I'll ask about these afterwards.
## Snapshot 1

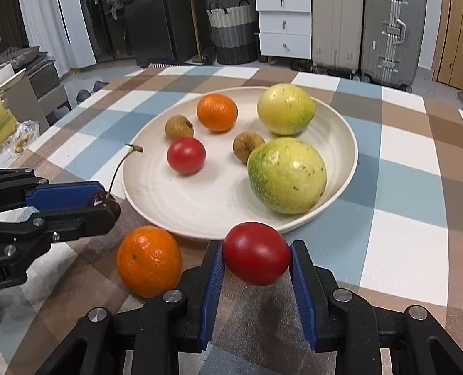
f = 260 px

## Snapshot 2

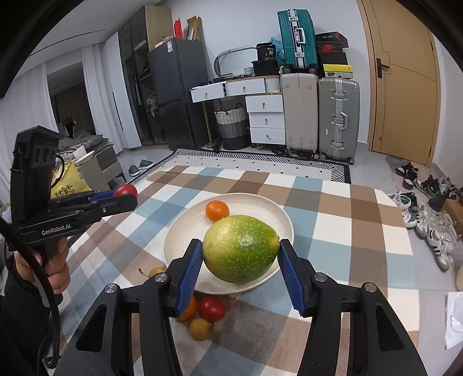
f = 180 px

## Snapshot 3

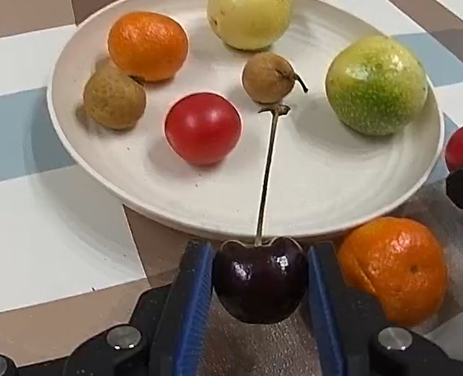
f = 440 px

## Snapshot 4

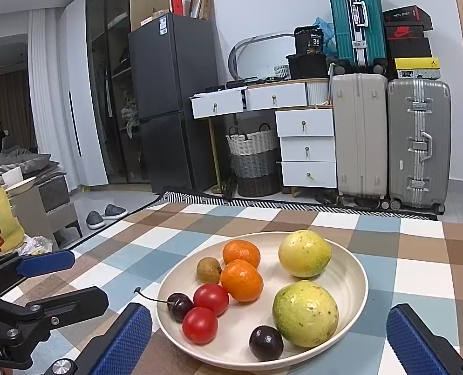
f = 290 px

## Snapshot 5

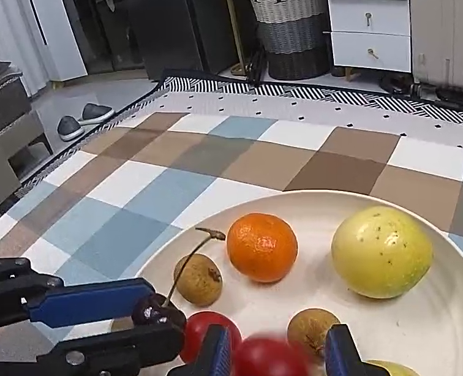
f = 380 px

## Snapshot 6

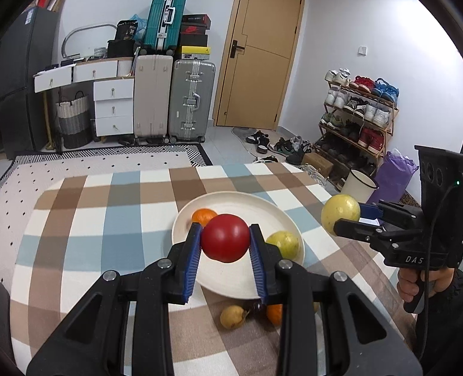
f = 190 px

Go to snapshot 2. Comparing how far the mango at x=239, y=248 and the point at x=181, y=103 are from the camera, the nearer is the mango at x=239, y=248.
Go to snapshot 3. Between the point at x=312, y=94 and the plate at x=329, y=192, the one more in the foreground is the plate at x=329, y=192.
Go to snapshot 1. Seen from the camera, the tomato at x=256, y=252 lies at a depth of 0.107 m.
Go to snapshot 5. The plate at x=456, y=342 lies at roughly 0.162 m from the camera.
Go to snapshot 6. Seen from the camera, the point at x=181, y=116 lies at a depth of 1.581 m.
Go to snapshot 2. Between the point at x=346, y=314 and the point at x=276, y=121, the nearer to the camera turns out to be the point at x=346, y=314.
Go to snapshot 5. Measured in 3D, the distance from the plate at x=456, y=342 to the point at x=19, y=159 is 2.244 m.
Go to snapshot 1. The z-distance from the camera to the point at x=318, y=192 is 0.162 m.
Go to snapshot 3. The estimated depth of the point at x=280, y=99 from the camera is 0.266 m.
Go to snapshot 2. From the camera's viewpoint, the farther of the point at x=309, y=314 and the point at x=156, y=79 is the point at x=156, y=79.
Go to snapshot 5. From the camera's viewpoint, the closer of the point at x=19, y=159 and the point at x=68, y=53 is the point at x=19, y=159.
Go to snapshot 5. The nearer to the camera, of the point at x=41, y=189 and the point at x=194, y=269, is the point at x=194, y=269.
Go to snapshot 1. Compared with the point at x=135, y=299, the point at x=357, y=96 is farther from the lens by 0.157 m.
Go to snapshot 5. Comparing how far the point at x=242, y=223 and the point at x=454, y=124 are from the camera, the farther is the point at x=454, y=124.
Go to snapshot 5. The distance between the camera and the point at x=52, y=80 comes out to 3.474 m.
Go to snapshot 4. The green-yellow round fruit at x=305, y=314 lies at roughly 0.191 m from the camera.
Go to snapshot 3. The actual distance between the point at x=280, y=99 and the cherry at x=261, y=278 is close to 0.169 m.
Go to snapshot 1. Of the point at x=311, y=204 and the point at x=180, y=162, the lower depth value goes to the point at x=311, y=204.
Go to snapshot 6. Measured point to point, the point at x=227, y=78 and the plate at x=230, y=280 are 2.367 m apart.
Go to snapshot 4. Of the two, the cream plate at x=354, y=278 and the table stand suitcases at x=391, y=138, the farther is the table stand suitcases.
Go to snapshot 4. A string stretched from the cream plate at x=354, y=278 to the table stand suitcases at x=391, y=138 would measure 1.481 m.
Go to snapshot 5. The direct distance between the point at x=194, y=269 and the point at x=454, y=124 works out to 1.453 m.
